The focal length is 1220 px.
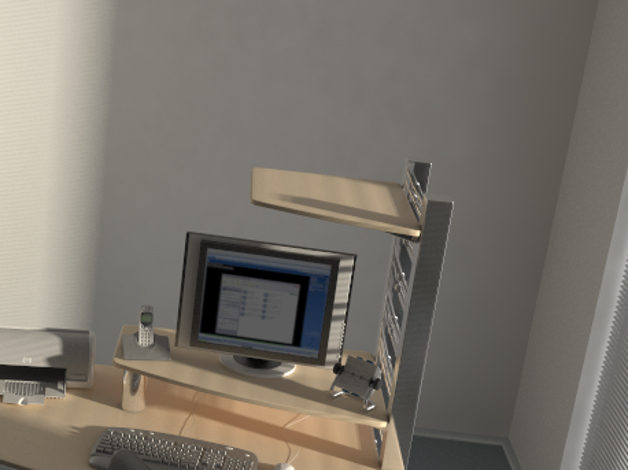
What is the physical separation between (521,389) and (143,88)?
2142 millimetres

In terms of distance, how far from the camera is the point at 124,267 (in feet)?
17.6

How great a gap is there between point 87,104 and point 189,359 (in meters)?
1.74

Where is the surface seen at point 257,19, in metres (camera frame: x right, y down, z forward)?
(-0.24, -0.89, 5.09)

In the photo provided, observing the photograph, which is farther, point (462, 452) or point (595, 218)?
point (462, 452)

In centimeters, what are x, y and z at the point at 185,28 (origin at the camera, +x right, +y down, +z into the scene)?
(-54, -86, 508)

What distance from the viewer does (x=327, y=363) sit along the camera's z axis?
3778 mm

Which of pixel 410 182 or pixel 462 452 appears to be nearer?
pixel 410 182

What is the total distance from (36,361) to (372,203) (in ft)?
3.84

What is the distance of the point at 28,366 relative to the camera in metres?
3.85

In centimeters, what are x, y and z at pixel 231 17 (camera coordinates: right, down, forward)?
(-35, -90, 508)

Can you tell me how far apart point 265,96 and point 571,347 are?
5.27 ft

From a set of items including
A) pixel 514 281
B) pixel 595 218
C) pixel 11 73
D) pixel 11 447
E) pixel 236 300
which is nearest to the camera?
pixel 11 447

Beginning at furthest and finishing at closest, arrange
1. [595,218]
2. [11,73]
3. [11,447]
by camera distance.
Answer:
[11,73], [595,218], [11,447]

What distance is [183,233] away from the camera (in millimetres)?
5332

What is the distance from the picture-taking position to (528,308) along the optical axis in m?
5.50

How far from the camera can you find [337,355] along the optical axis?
377cm

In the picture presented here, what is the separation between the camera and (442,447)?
218 inches

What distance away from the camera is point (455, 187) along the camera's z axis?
5326 millimetres

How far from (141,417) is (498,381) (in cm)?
230

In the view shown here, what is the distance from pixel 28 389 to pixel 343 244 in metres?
1.95

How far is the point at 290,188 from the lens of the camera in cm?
369

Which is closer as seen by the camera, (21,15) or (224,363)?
(224,363)
